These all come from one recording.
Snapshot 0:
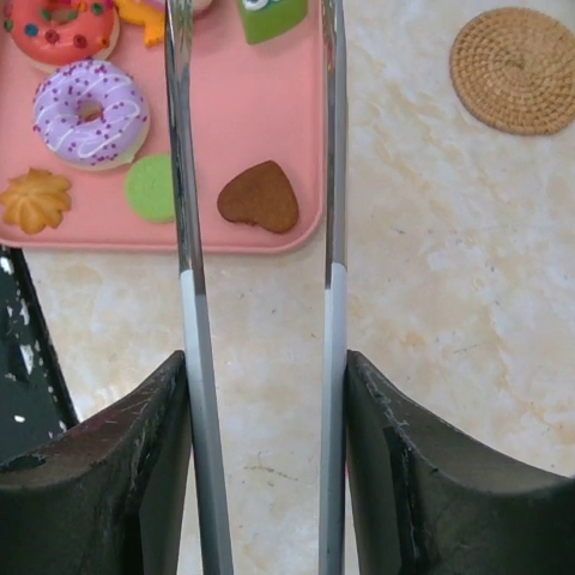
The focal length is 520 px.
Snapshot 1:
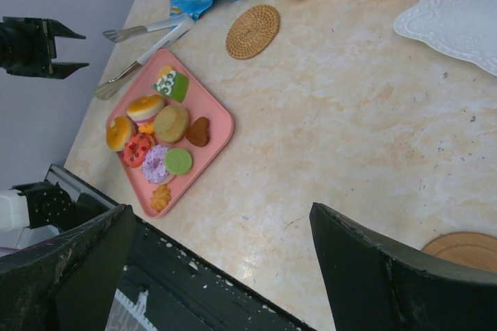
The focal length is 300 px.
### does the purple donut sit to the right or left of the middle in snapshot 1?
Left.

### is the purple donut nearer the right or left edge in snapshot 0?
Left.

